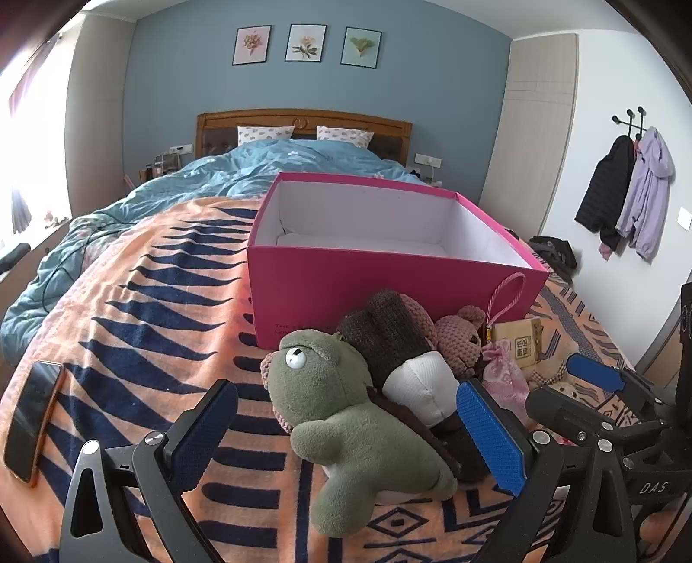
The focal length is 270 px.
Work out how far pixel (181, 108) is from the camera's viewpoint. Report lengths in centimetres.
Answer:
146.3 centimetres
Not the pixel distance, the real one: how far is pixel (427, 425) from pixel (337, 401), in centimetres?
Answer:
6.2 centimetres
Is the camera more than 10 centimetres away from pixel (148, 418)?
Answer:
yes
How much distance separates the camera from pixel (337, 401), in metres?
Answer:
0.131 metres
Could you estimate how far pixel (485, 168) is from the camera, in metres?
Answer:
2.011 metres
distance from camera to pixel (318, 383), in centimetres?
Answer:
13.2 centimetres
